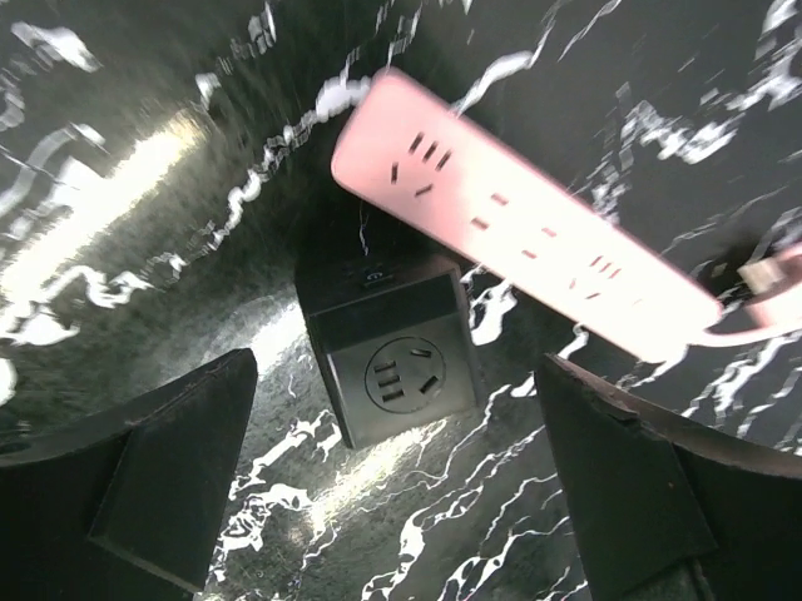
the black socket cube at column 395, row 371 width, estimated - 2 inches
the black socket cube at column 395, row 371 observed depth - 7 inches
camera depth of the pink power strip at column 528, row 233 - 8 inches
